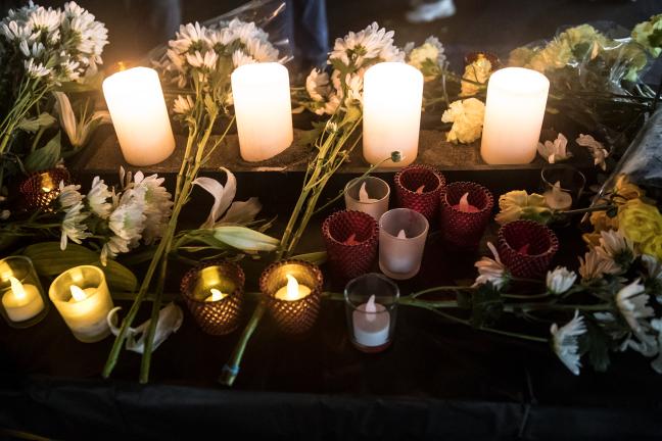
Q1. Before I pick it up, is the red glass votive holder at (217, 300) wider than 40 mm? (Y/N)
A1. Y

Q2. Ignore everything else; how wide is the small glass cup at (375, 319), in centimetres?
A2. Probably around 4.5 cm.

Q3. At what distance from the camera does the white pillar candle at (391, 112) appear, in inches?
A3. 33.1 in or so.

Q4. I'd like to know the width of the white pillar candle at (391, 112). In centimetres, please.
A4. About 6.1 cm across.

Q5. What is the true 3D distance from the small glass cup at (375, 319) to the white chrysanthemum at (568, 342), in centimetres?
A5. About 16.5 cm, straight-line.

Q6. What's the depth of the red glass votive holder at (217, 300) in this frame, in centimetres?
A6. The red glass votive holder at (217, 300) sits about 68.8 cm away.

